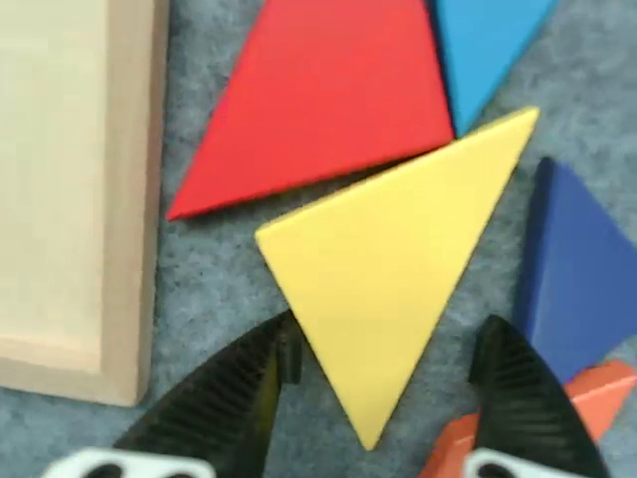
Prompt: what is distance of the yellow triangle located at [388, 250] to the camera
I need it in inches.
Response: Approx. 4 inches.

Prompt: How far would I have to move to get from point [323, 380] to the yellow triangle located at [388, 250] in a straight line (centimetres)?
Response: Approx. 5 centimetres.

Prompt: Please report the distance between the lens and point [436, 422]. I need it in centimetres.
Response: Approx. 13 centimetres.

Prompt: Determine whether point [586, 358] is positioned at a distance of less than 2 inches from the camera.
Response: No.

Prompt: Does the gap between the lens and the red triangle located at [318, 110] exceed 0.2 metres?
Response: No.

